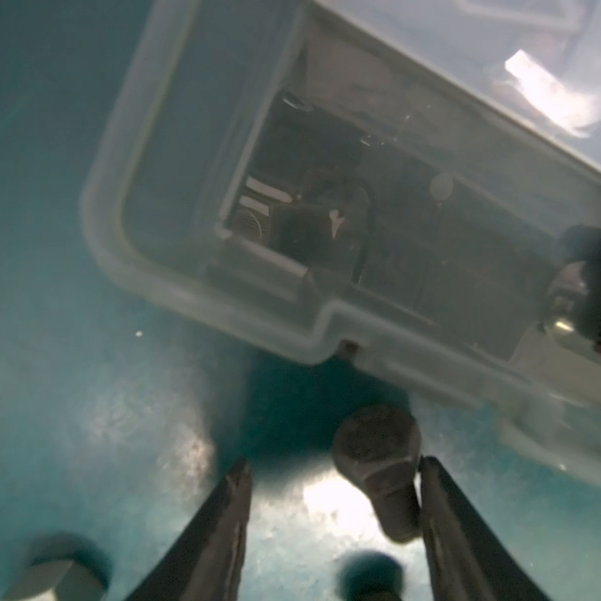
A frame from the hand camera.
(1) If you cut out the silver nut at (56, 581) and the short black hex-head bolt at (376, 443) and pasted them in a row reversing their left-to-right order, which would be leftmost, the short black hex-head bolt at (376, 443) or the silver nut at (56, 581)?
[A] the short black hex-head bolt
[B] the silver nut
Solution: A
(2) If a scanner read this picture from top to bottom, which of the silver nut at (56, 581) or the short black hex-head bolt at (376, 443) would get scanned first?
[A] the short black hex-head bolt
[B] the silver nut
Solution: A
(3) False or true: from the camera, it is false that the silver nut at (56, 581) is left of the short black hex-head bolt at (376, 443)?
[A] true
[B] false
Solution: B
